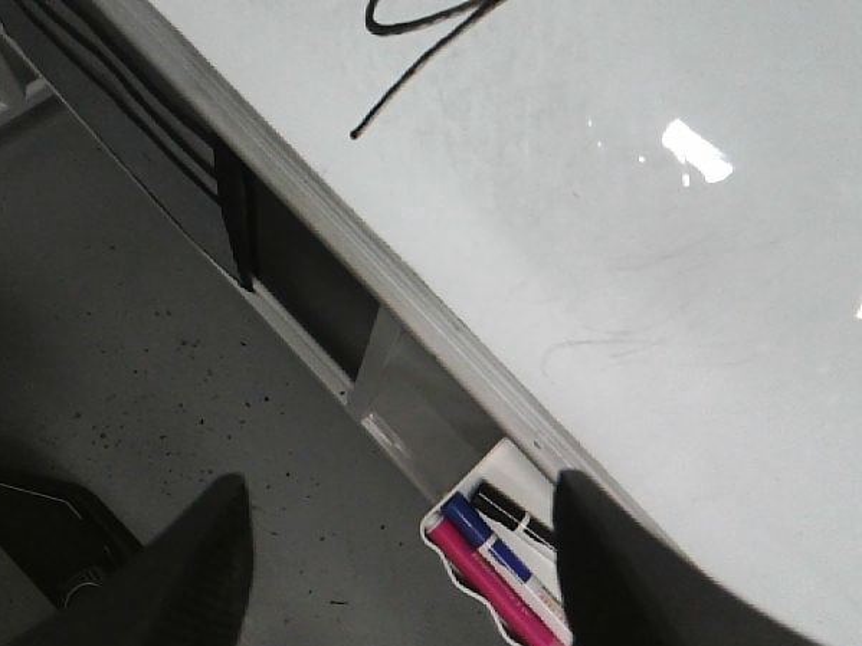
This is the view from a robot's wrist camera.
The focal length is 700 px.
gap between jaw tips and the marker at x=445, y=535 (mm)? 307 millimetres
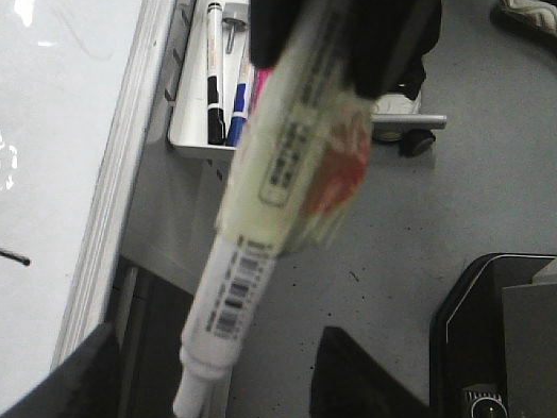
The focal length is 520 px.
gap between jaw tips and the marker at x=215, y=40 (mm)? 415 millimetres
